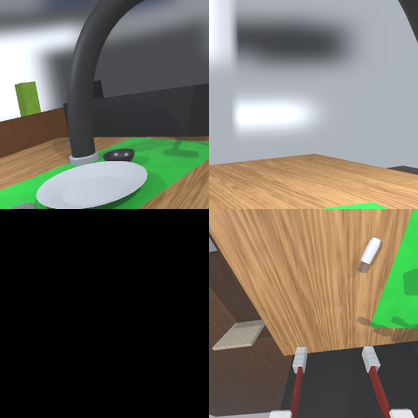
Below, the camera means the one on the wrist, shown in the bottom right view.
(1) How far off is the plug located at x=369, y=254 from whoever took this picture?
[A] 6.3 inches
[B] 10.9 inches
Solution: [A] 6.3 inches
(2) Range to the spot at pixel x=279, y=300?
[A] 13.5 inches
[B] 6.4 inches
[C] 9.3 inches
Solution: [C] 9.3 inches
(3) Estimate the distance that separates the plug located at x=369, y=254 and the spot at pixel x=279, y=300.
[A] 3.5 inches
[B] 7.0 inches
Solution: [B] 7.0 inches
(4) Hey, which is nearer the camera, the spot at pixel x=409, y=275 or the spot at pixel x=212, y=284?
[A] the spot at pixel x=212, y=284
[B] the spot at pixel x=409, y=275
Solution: [B] the spot at pixel x=409, y=275
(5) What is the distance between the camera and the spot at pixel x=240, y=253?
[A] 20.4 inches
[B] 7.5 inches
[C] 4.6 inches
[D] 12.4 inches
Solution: [B] 7.5 inches
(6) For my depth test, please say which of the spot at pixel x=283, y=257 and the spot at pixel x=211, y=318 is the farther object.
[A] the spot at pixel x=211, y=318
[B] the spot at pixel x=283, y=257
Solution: [A] the spot at pixel x=211, y=318
